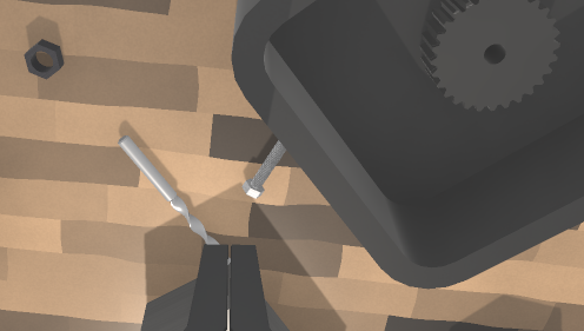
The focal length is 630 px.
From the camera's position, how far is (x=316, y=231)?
8.64 inches

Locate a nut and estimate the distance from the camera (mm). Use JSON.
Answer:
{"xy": [37, 65], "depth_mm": 182}

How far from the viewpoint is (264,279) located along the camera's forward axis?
22.9 centimetres

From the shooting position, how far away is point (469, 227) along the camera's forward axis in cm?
19.1

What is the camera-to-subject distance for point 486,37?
0.562ft

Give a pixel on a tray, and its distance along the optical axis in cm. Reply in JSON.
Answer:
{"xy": [542, 152], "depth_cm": 19.7}

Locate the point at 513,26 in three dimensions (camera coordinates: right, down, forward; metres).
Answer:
(0.058, -0.037, 0.170)

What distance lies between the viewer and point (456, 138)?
0.20 metres

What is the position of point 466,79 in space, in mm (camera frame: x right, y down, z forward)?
(48, -24, 177)

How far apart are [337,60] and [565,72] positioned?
6.7cm

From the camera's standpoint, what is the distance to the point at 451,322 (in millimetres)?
242

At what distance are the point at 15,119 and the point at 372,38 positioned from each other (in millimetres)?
114

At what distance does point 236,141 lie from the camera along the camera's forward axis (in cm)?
20.1

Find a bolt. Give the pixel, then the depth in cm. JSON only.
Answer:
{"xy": [264, 172], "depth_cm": 20.1}

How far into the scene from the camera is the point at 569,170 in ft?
0.61
